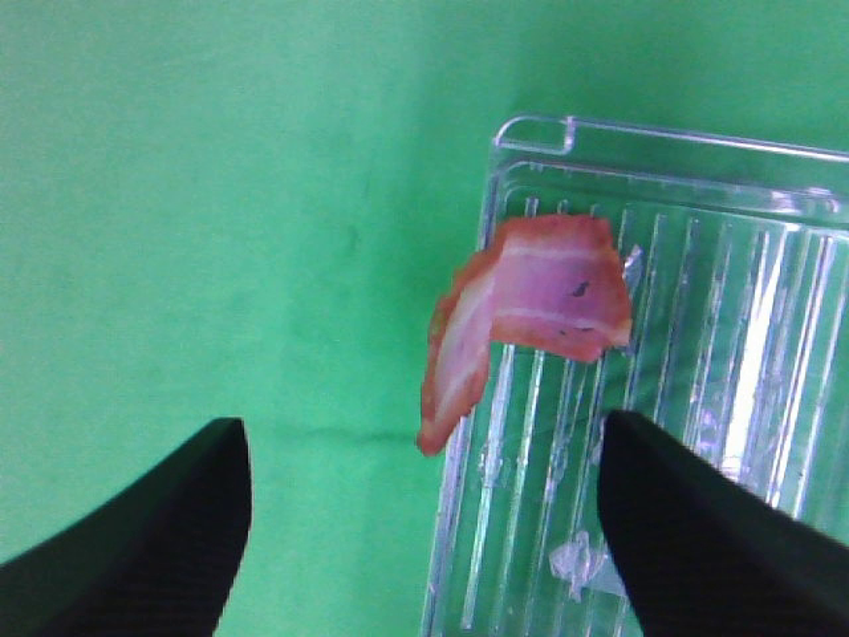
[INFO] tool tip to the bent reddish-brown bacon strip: 11.8 cm
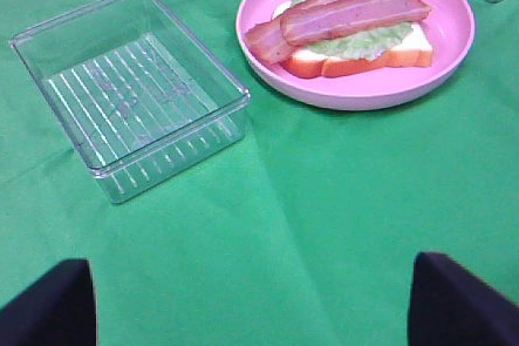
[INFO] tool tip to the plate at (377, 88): 40.3 cm
